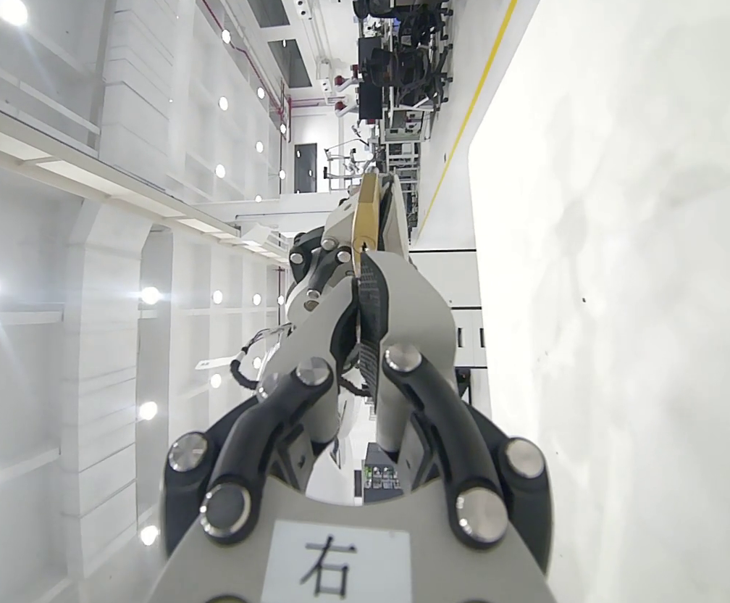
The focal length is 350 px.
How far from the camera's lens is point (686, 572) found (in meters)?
0.20

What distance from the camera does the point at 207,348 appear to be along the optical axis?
4814 millimetres

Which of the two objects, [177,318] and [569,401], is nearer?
[569,401]

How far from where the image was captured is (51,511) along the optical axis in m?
2.80

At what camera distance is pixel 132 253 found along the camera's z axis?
3.51 meters

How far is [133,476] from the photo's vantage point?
3553mm

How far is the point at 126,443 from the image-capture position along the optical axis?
136.82 inches

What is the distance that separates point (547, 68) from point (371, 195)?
27.7 centimetres

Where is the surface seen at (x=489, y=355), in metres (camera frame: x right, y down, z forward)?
(0.203, 0.088, 0.585)

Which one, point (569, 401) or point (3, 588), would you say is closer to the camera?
point (569, 401)

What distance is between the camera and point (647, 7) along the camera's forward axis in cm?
18.9

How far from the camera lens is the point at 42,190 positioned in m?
2.75

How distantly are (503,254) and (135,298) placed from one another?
13.438ft

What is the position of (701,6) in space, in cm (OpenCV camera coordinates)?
(16.7, -14.5, 15.4)

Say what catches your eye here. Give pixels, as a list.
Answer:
- keyhole [365, 245]

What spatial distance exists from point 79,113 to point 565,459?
4.56 m

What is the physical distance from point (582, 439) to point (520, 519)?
31.0cm
